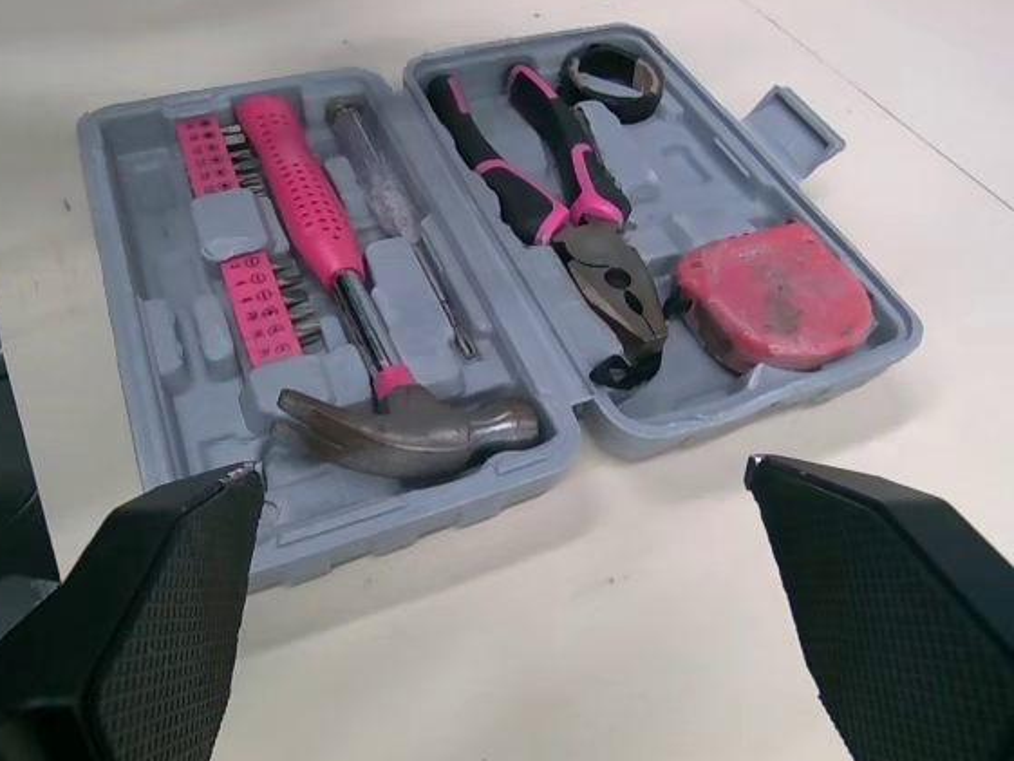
The camera sees the pink-handled driver at a depth of 25.0 centimetres.
As the crow flies, the pliers to the tool case is 5.7 centimetres.
A grasp on the red tape measure requires a jaw opening of about 6.1 centimetres.
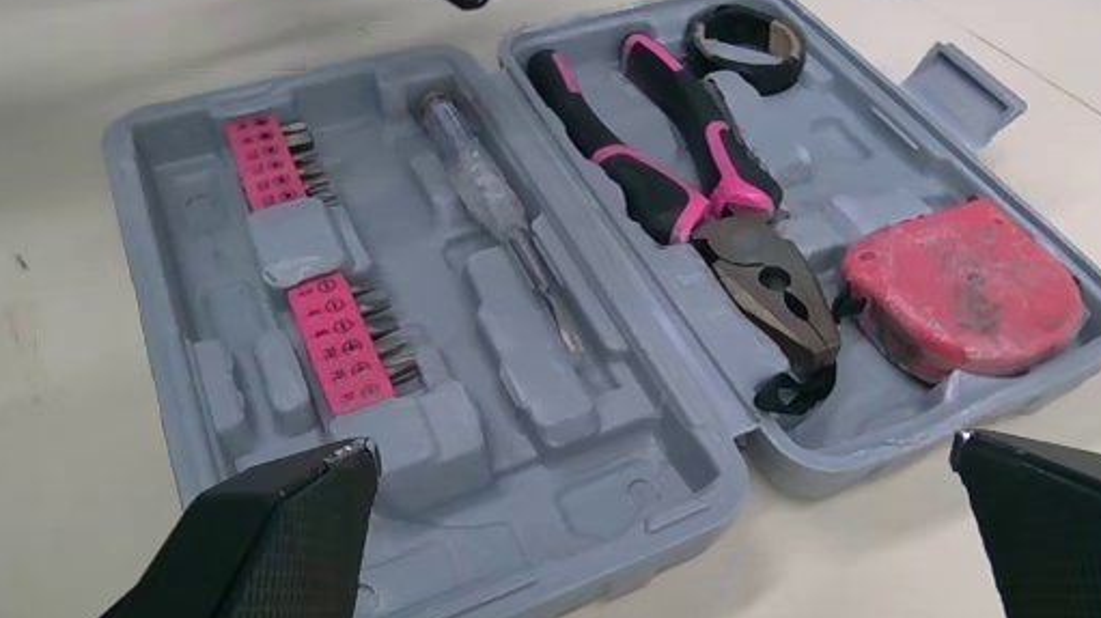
The camera sees the red tape measure at a depth of 23.1 centimetres.
As the crow flies, the pink-handled pliers to the red tape measure is 6.1 centimetres.
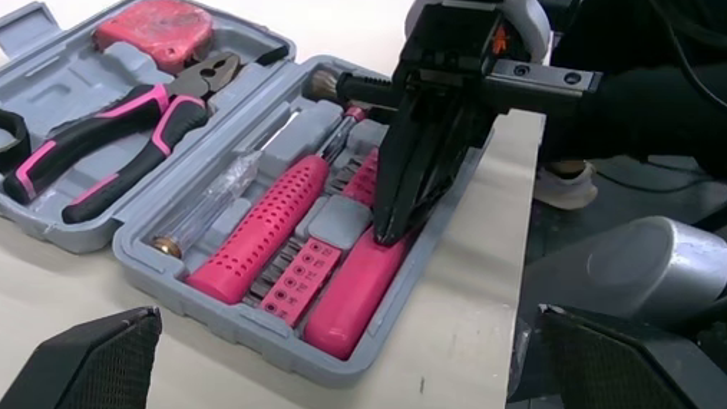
The camera sees the perforated pink handle at a depth of 25.1 centimetres.
As the crow flies, the open tool case to the pink-handled pliers is 10.6 centimetres.
